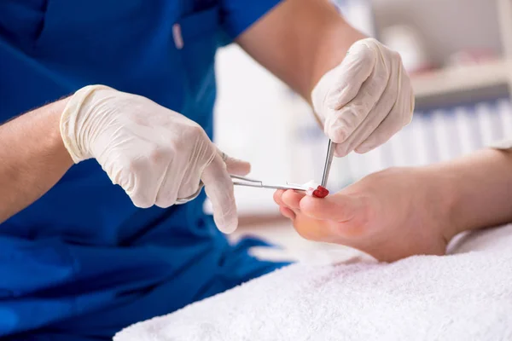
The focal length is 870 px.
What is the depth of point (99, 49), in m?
0.922
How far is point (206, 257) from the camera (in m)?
0.963
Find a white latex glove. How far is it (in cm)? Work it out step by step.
Pixel: (149, 150)
Opposite edges: (67, 106), (233, 196)
Span in the image = √((233 - 67)² + (196 - 106)²) = 189 px
Actual span ≈ 16.5 cm
Depth = focal length · actual span / span in the image = 870 · 16.5 / 189 = 76.0 cm
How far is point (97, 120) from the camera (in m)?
0.760
